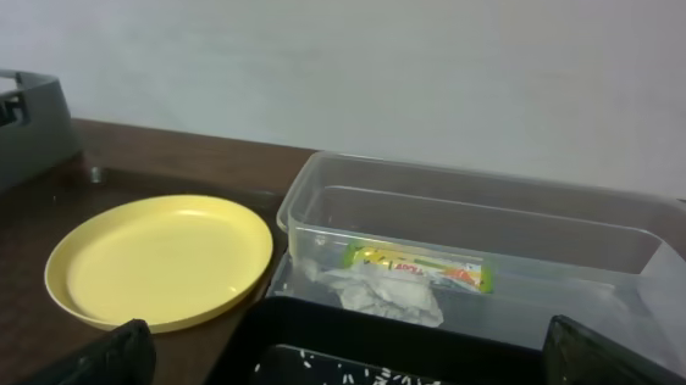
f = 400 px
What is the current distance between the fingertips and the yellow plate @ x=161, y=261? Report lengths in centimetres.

Distance is 31.5 centimeters.

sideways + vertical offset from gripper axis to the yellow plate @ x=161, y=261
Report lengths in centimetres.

The gripper should go 16.6 centimeters to the left and 12.4 centimeters down.

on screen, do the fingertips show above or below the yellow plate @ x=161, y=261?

The fingertips appear below the yellow plate @ x=161, y=261 in the picture.

